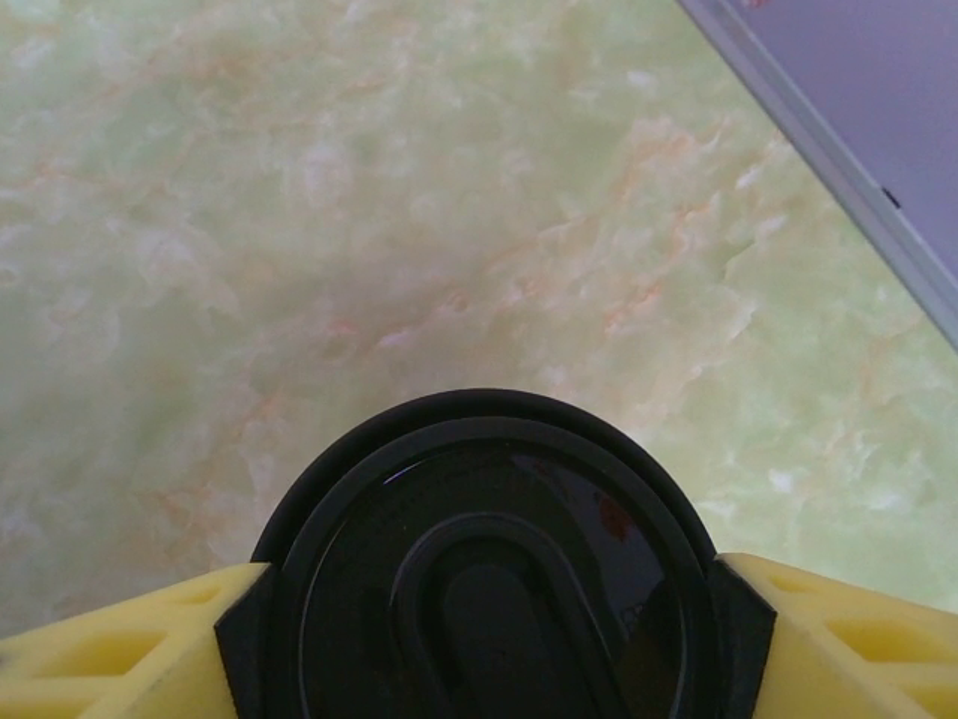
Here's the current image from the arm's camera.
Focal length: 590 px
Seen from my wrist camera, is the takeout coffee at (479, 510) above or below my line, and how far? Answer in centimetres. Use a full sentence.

Seen from the wrist camera, the takeout coffee at (479, 510) sits off the gripper axis vertically, at 1.0 cm up.

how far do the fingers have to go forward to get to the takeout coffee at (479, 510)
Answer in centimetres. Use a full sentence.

The gripper's remaining advance to be level with the takeout coffee at (479, 510) is 0.7 cm.

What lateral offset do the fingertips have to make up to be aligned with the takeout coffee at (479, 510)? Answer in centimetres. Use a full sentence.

To be in line with the takeout coffee at (479, 510), the fingertips should slide 0.2 cm to the left.

